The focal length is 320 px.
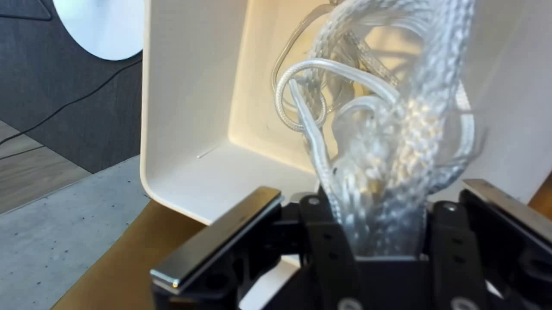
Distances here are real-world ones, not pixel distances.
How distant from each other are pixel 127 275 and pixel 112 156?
137.8 cm

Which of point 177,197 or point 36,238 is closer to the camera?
point 177,197

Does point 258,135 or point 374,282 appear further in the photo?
point 258,135

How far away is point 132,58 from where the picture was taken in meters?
1.322

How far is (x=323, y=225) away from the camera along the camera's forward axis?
0.348 feet

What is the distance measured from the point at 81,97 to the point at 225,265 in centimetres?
169.3

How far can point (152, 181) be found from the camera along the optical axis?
329mm

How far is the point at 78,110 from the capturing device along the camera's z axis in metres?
1.530

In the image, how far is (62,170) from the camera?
5.039ft

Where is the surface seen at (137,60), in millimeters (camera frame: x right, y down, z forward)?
(-577, -396, 1317)

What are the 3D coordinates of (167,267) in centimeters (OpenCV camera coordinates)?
(-3.1, 3.2, 9.0)

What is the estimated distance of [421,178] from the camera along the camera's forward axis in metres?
0.122

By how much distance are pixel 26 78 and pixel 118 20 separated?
72.2 centimetres

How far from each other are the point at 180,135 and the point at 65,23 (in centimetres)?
143.8

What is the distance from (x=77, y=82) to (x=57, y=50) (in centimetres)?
17.2

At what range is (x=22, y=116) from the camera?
66.97 inches

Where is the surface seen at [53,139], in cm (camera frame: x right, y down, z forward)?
(-116.5, -8.3, 166.0)

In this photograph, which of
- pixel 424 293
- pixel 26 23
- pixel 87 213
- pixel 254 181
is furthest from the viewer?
pixel 26 23

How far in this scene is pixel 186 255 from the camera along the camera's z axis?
9.5 cm

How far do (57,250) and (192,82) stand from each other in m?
0.397

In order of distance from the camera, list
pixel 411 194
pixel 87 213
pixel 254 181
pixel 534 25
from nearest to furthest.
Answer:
1. pixel 411 194
2. pixel 534 25
3. pixel 254 181
4. pixel 87 213

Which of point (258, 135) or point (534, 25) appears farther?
point (258, 135)

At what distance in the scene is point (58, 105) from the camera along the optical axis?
1.573 meters
